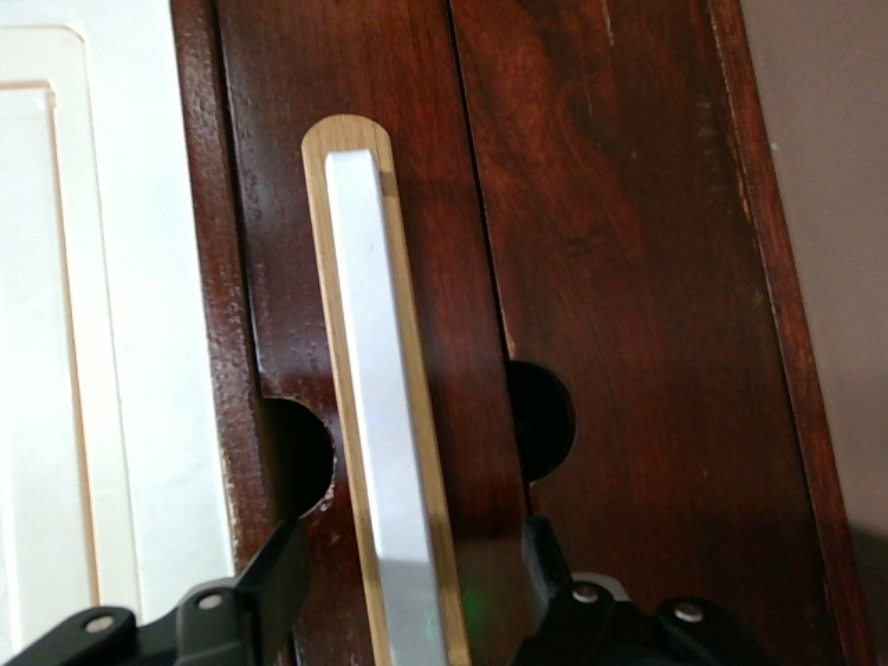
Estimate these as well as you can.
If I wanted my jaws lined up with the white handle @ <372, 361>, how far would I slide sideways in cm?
left: 0.8

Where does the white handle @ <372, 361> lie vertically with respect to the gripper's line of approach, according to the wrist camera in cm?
up: 4.9

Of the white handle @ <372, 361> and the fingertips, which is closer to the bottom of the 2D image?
the fingertips

